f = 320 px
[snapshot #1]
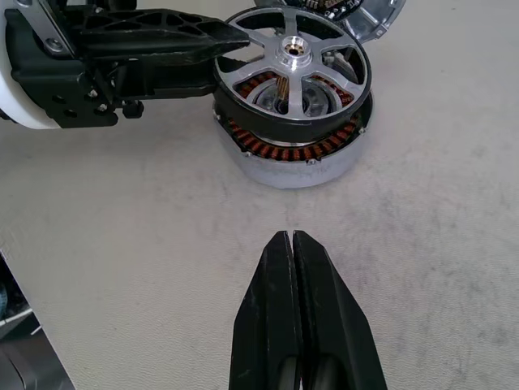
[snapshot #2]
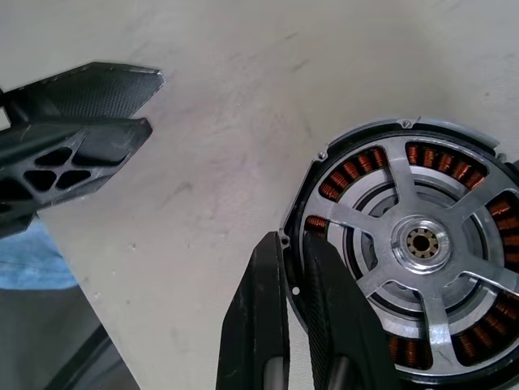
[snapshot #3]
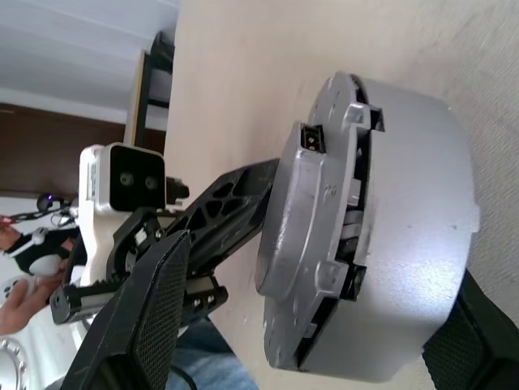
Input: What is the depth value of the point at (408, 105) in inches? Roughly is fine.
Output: 3
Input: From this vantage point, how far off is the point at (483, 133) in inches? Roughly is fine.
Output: 4
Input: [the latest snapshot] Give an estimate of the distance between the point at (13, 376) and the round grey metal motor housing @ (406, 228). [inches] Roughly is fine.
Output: 9
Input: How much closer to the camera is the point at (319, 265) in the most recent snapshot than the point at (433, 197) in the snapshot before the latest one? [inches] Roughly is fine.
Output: 1
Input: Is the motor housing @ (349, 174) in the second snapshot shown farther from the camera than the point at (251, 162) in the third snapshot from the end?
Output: no
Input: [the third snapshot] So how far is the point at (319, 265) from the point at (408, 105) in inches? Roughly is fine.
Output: 2
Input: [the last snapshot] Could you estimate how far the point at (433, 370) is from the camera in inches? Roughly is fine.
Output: 3
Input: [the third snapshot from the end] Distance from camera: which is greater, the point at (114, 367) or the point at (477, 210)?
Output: point at (477, 210)
